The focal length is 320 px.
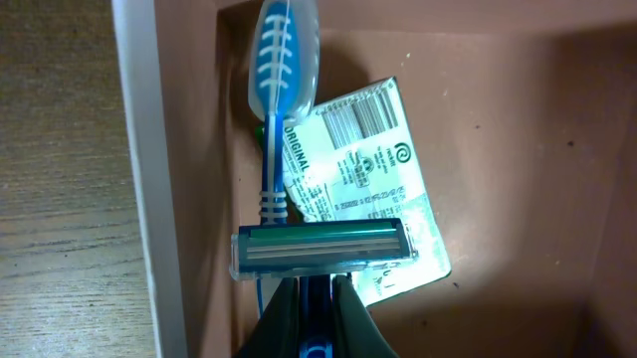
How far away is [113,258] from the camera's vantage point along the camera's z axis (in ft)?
0.499

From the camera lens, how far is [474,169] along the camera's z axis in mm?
156

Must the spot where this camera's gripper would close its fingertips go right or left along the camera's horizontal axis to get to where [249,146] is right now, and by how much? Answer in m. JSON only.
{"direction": "left", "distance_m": 0.030}

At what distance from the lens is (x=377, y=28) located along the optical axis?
0.136m

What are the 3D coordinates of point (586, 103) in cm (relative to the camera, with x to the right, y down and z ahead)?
(12.8, -3.6, 15.3)

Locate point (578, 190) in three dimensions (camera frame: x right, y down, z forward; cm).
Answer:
(13.3, 0.5, 16.3)

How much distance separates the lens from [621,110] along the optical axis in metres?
0.155

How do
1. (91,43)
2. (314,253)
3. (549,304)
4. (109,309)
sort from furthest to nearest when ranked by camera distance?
(549,304) → (109,309) → (91,43) → (314,253)

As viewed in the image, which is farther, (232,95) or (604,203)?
(604,203)

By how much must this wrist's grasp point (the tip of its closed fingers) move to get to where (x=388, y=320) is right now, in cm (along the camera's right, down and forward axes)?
(3.8, 4.1, 7.6)

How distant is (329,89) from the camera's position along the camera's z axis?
14.0 cm

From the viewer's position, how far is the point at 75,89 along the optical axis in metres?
0.133

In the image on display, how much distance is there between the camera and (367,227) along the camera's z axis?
8.0 cm

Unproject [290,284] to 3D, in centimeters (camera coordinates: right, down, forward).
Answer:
(-0.8, 2.8, 8.6)

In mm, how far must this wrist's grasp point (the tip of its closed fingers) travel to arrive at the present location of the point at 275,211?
27

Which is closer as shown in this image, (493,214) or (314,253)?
(314,253)

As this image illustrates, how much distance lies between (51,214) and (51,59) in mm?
68

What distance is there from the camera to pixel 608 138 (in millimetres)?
158

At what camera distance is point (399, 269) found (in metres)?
0.132

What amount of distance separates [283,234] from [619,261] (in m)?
0.192

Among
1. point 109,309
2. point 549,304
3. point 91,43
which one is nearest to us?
point 91,43

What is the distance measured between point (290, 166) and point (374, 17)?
71mm

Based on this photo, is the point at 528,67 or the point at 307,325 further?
the point at 528,67

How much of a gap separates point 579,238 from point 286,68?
17.8cm

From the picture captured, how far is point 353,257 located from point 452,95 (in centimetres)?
10.4

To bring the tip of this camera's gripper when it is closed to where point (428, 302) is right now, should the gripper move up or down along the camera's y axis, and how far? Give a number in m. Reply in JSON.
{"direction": "down", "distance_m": 0.032}

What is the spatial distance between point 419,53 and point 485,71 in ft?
0.106
